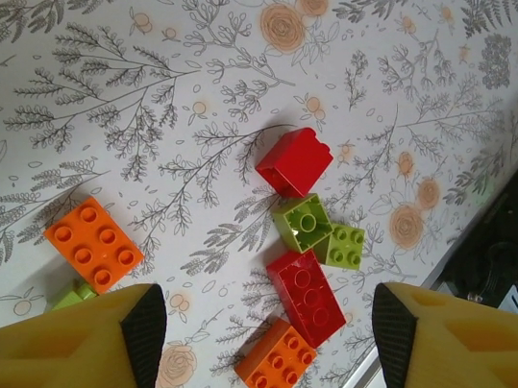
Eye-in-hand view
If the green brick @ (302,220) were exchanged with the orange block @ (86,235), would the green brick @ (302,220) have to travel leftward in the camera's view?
Yes.

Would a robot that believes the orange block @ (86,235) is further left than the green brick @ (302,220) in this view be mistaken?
No.

